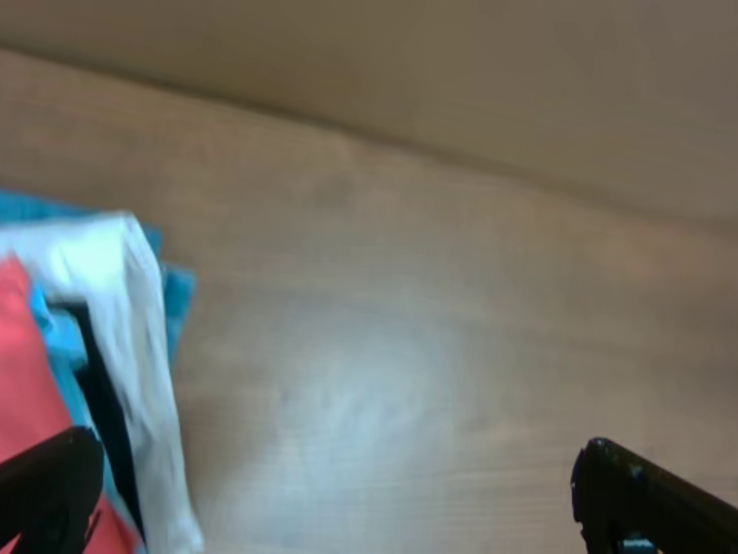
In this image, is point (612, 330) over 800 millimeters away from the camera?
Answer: Nope
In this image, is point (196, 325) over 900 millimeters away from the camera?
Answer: Nope
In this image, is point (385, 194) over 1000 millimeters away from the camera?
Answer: Nope
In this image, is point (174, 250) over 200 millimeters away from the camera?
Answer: Yep
